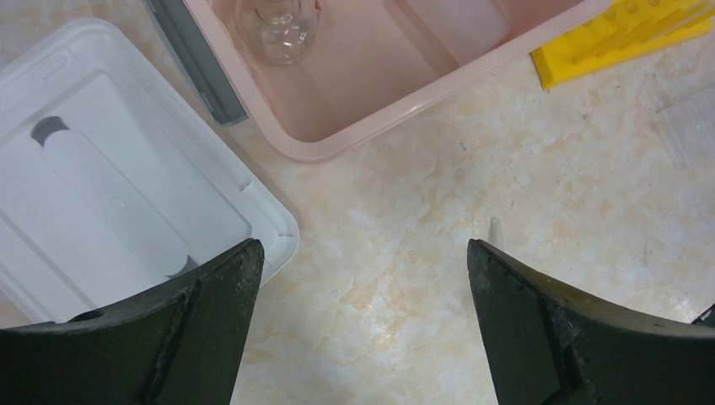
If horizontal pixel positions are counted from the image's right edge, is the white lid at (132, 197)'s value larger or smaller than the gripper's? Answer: Larger
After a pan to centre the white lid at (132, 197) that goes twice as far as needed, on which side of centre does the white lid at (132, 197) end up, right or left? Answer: Right
